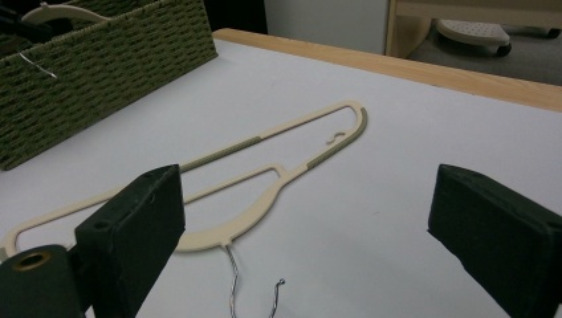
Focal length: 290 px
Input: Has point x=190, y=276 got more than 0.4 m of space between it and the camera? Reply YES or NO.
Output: NO
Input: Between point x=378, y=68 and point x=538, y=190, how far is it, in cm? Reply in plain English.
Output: Point x=538, y=190 and point x=378, y=68 sit about 29 cm from each other.
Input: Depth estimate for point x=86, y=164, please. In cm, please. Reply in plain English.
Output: Point x=86, y=164 lies at roughly 36 cm from the camera.
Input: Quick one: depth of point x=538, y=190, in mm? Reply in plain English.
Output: Along the camera's viewing axis, point x=538, y=190 is 237 mm out.
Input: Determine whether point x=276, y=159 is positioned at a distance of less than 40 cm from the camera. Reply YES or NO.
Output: YES
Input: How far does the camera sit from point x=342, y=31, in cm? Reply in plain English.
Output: The distance between the lens and point x=342, y=31 is 154 cm.
